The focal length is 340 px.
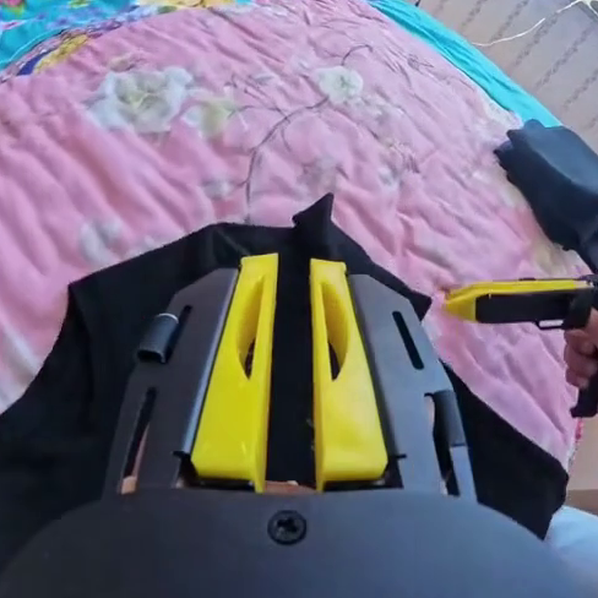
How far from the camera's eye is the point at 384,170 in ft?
1.32

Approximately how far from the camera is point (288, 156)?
357mm

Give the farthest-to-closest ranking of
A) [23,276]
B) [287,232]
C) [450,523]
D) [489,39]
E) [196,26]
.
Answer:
[489,39], [196,26], [287,232], [23,276], [450,523]

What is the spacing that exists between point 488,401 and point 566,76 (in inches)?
59.31

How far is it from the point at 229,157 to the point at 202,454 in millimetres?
324

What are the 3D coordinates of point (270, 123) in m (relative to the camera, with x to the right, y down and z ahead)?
(-0.034, -0.202, 0.365)

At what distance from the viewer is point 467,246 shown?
0.39 m

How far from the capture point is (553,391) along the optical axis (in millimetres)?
361

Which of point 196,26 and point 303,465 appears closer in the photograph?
point 303,465

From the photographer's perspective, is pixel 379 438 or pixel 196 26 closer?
pixel 379 438

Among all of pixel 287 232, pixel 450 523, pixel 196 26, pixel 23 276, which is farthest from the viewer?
pixel 196 26

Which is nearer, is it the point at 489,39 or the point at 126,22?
the point at 126,22

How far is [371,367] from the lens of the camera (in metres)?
0.08

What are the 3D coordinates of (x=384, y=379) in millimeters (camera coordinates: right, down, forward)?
(20, 19, 80)

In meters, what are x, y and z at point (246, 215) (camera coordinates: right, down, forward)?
(-0.050, -0.079, 0.319)

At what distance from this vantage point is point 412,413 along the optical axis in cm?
7.3

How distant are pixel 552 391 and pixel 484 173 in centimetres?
34.3

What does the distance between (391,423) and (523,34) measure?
5.498 ft

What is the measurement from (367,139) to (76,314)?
388 mm

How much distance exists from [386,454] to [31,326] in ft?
0.91

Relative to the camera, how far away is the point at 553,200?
1.465 ft

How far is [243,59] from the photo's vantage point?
398 mm

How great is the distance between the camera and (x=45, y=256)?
9.47 inches
